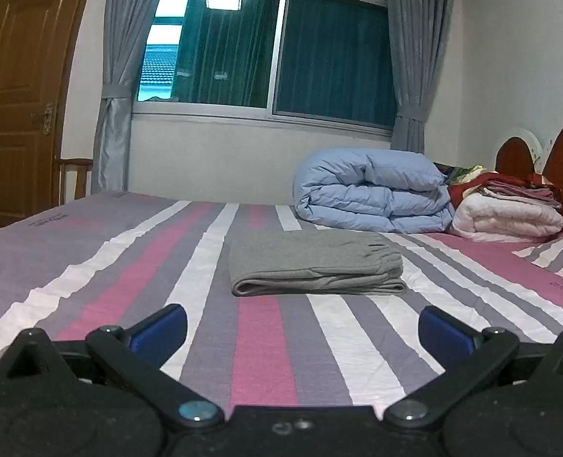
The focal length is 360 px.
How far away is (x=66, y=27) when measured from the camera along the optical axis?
161.1 centimetres

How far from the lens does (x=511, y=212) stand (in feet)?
3.631

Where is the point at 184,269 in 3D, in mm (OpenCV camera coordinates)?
(-170, 71, 611)

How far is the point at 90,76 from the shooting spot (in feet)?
5.626

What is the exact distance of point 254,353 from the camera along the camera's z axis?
35.4 centimetres

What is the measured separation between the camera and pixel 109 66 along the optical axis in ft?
5.418

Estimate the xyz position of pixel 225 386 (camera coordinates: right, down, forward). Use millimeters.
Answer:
(-51, 138, 291)

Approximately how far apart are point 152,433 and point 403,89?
7.143 feet

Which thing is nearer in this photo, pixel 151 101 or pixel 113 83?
pixel 113 83

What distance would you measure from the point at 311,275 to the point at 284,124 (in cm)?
157.9

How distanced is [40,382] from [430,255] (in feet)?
2.896

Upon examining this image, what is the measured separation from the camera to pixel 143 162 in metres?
1.875

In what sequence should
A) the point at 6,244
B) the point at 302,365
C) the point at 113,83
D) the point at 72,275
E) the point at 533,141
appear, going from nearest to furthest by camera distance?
the point at 302,365 < the point at 72,275 < the point at 6,244 < the point at 533,141 < the point at 113,83

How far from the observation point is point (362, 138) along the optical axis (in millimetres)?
2066

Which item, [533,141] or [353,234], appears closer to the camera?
[353,234]

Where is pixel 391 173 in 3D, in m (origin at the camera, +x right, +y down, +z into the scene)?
(0.358, -0.182, 1.125)

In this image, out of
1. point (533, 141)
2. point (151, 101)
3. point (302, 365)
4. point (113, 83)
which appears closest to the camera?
point (302, 365)

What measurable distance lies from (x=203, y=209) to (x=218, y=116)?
2.834 feet

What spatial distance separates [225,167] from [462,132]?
1.512 m

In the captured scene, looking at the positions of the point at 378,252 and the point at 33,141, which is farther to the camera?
the point at 33,141

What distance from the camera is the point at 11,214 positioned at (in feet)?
5.741

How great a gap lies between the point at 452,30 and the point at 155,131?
202.0cm

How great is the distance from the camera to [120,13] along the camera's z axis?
1585 mm
